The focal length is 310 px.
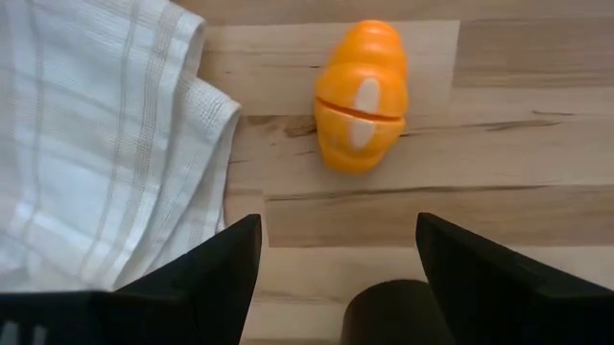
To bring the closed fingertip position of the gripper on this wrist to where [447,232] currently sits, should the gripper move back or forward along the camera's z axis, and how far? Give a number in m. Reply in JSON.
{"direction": "back", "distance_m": 0.022}

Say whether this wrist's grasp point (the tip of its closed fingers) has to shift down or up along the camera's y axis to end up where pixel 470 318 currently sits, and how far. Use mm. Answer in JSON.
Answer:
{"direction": "down", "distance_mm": 18}

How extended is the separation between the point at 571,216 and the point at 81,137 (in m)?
0.276

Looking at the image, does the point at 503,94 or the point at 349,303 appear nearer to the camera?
the point at 503,94

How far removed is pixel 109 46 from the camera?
0.139 m

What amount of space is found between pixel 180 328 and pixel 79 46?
14.7 centimetres

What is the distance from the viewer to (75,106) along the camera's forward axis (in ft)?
0.489

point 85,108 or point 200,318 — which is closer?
point 200,318

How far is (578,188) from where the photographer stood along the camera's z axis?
180 mm

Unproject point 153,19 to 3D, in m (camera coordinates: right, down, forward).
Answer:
(-0.068, -0.065, 0.132)

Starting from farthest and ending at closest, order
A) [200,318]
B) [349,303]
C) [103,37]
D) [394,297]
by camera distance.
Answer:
[349,303], [394,297], [103,37], [200,318]

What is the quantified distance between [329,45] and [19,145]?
0.165 meters

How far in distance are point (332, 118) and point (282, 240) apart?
0.100 m

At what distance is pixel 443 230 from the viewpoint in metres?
0.088

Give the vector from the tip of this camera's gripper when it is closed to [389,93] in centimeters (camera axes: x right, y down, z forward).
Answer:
(2.1, -5.2, 2.3)

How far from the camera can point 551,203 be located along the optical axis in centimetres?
18.5

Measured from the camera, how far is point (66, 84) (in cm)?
14.7

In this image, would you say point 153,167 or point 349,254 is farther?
point 349,254

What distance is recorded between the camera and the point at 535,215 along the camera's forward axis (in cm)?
18.8

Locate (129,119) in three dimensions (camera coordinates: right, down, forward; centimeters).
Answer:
(-8.9, -2.6, 14.9)

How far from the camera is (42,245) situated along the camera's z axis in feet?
0.570

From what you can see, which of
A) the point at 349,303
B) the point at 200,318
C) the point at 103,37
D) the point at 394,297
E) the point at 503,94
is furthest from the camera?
the point at 349,303

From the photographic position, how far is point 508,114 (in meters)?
0.164

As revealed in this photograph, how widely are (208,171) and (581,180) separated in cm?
21.3

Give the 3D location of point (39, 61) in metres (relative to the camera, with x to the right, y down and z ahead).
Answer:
(-0.127, -0.052, 0.144)

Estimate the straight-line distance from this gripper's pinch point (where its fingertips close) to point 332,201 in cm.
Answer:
8.1

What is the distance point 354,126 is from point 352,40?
3.8 cm
